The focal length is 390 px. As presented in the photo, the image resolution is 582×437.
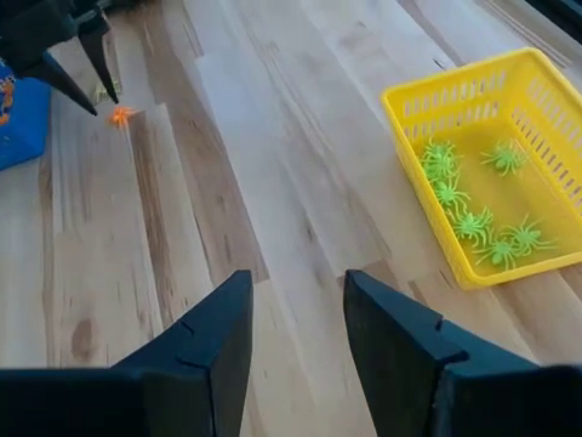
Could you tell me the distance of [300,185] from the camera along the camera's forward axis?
32.9cm

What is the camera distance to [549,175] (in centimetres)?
28.7

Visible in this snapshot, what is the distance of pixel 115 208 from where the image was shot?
350 millimetres

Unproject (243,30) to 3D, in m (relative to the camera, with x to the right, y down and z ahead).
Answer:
(-0.055, -0.212, 0.443)

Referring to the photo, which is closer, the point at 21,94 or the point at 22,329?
the point at 22,329

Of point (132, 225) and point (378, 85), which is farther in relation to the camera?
point (378, 85)

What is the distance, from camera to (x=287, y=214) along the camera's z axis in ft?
1.042

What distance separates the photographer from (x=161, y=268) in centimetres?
31.2

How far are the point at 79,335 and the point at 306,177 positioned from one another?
21.9 cm

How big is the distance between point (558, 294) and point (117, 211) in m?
0.343

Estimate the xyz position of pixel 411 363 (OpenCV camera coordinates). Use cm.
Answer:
(2.1, 2.5, 7.0)

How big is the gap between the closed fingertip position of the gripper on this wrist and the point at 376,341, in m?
0.030

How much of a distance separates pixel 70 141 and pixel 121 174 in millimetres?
88

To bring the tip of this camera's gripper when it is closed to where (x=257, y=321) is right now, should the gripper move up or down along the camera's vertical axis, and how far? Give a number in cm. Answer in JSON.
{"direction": "down", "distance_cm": 5.4}

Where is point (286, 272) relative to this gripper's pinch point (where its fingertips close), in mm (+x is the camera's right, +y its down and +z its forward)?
(-8, 21, 184)

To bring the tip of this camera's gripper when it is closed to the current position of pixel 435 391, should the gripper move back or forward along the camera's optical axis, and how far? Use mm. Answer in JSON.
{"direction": "back", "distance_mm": 47}

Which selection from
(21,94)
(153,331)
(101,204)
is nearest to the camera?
(153,331)

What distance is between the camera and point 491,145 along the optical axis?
12.28 inches

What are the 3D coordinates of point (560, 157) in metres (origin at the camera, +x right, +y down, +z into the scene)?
(0.182, -0.042, 0.276)

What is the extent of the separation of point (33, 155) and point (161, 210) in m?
0.173

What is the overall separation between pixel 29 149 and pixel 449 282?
406mm

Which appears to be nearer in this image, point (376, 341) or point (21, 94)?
point (376, 341)

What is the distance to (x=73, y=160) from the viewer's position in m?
0.388

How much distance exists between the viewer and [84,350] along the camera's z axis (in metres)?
0.289

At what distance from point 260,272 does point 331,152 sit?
0.398 ft

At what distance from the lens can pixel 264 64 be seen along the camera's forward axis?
40.9 cm

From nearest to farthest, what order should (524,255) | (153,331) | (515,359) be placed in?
(515,359), (524,255), (153,331)
